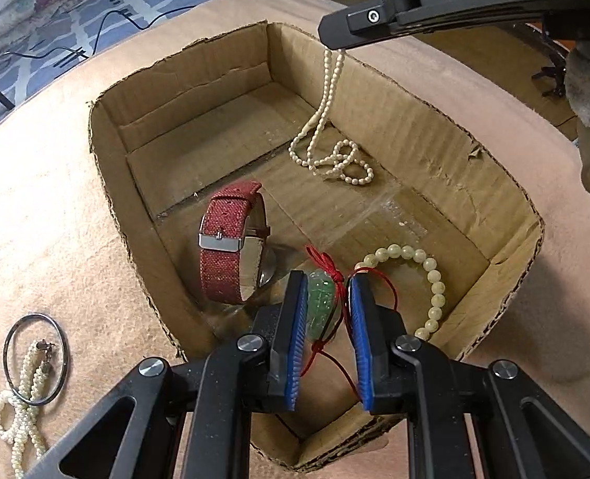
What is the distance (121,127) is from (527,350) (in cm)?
33.0

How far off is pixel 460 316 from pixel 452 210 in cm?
7.6

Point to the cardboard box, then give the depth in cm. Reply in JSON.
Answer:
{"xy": [435, 122], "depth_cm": 16.6}

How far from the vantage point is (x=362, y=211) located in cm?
20.0

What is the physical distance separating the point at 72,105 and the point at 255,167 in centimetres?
26.8

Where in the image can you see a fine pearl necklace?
(329, 90)

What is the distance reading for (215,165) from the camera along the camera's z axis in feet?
0.734

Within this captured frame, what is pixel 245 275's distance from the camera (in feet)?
0.503

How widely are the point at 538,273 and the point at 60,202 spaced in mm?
380

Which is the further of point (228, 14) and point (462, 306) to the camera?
point (228, 14)

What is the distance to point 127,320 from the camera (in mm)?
178

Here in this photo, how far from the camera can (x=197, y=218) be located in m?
0.204

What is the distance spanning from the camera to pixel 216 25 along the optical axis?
0.353 m

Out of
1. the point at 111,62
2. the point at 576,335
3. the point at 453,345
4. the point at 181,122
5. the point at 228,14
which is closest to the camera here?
the point at 453,345

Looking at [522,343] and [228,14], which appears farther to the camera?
[228,14]

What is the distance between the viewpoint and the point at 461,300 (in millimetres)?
168

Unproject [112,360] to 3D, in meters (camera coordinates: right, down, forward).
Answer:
(-0.112, 0.077, 0.165)

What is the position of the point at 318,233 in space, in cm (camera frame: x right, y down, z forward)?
(1.4, -0.4, 19.5)

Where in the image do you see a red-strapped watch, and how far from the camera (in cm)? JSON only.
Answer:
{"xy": [232, 247], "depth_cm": 13.3}

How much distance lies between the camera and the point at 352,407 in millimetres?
147

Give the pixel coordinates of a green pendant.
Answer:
(323, 307)
